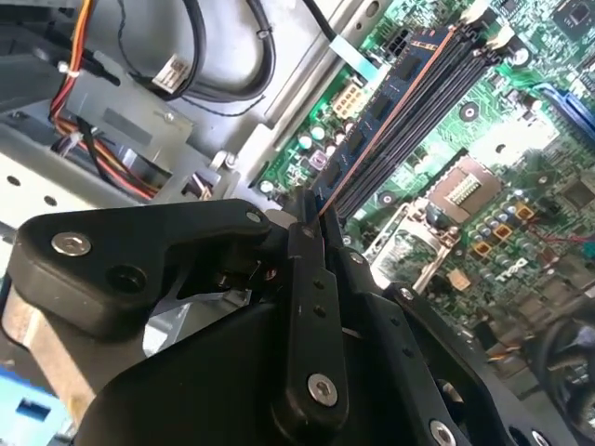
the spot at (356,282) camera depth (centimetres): 10.7
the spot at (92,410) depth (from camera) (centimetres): 5.2
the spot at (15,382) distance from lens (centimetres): 12.6
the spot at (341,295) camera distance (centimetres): 10.6
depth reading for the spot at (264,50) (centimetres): 22.4
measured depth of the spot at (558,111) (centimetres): 22.9
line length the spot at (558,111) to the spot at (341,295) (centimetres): 21.5
